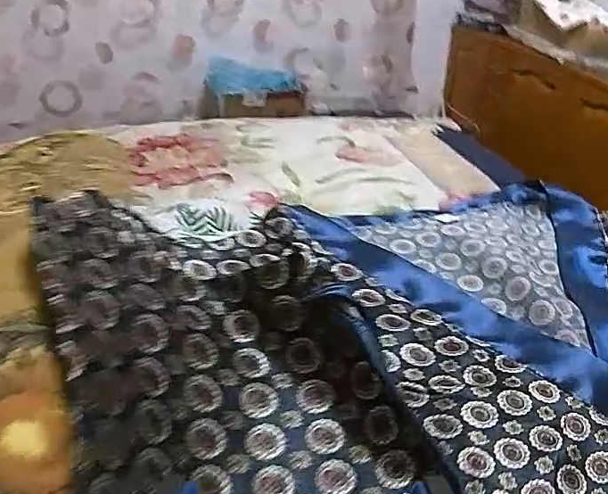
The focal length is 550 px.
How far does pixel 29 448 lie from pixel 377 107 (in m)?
2.198

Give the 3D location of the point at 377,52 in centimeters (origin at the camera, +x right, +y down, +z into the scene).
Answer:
(28.4, -78.3, 208.3)

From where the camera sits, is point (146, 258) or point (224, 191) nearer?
point (146, 258)

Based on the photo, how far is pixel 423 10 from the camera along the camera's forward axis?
2.048 meters

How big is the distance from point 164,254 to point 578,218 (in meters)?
0.286

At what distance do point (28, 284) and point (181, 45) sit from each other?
1893 mm

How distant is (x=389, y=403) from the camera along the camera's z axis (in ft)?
0.689

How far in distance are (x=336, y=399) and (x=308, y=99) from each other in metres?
1.993

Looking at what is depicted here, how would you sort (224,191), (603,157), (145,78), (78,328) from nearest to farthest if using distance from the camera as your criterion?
1. (78,328)
2. (224,191)
3. (603,157)
4. (145,78)

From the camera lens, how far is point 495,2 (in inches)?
76.07

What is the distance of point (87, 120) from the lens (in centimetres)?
188.9

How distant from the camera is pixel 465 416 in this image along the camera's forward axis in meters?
0.206

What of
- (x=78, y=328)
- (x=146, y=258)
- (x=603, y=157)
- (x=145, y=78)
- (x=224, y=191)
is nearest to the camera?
(x=78, y=328)

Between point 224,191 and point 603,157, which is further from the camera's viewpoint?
point 603,157

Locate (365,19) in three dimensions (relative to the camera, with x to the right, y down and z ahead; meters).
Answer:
(0.233, -0.896, 2.008)

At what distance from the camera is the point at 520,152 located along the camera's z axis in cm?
186.6

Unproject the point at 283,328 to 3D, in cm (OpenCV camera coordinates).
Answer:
(-0.9, 3.6, 24.1)

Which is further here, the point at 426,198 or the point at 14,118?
the point at 14,118

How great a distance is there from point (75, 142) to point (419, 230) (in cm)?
21.1

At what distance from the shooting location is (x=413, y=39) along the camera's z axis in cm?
209.6

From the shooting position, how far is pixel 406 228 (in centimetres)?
33.8

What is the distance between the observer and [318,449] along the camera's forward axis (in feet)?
0.620

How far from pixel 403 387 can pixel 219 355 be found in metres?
0.076
